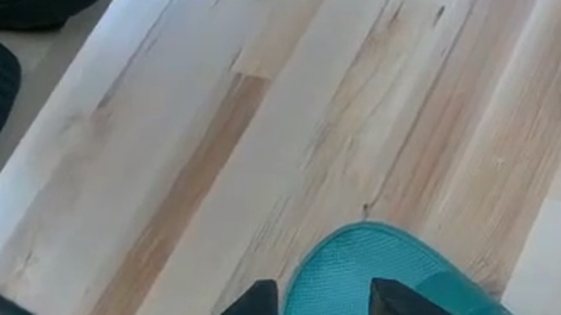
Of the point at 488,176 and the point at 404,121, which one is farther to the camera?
the point at 404,121

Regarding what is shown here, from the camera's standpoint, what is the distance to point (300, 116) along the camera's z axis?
0.340 metres

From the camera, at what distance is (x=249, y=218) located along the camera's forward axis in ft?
1.037

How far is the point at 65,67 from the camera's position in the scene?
0.215m

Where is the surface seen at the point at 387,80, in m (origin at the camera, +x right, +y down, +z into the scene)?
(0.063, -0.045, 0.331)

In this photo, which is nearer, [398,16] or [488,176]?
[488,176]

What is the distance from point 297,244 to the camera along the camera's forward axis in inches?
11.68

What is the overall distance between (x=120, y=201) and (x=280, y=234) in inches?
4.65

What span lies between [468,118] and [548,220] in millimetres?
71

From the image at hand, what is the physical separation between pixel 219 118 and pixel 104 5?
0.160m

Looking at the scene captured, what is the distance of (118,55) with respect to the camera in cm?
43.5

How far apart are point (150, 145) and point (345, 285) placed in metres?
0.186

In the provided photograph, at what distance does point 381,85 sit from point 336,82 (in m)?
0.028

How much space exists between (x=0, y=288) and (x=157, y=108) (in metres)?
0.160

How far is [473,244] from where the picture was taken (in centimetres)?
26.3

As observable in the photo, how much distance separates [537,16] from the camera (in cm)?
31.8

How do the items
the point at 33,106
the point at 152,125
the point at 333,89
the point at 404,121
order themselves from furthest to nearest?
1. the point at 152,125
2. the point at 333,89
3. the point at 404,121
4. the point at 33,106

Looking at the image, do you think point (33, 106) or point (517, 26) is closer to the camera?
point (33, 106)

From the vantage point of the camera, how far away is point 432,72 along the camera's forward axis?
0.323 metres

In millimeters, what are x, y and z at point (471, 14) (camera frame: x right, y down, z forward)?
(113, -84, 335)

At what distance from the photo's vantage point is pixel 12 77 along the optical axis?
184 millimetres

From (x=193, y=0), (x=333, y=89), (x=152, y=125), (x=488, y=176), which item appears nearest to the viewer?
(x=488, y=176)

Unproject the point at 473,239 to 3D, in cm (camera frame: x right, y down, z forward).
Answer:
(9.3, 4.0, 26.5)
